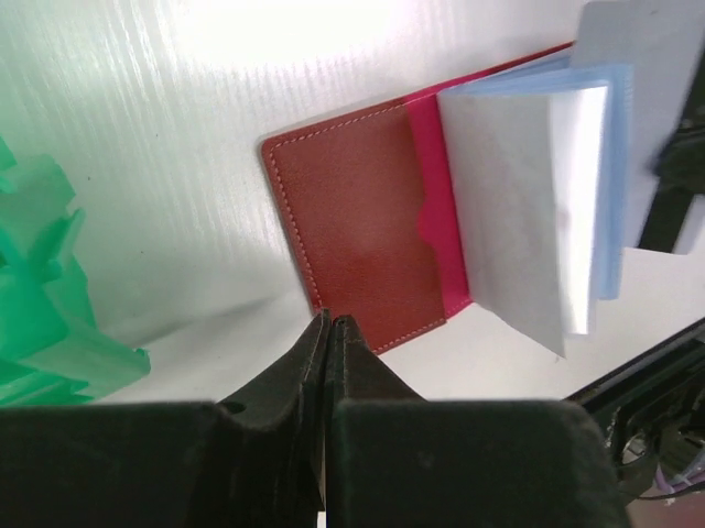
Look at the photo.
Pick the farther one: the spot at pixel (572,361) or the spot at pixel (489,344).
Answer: The spot at pixel (572,361).
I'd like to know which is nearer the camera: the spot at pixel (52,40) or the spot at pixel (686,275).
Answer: The spot at pixel (52,40).
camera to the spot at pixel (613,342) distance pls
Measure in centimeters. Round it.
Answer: Approx. 29cm.
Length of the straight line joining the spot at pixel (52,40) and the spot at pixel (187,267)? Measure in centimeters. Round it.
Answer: Approx. 7cm.
